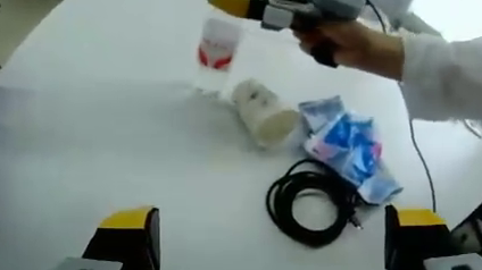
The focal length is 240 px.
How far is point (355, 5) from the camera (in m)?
0.262
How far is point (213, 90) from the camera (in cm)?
35.6
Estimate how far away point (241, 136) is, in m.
0.336
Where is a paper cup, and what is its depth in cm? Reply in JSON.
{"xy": [269, 119], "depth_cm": 30.0}
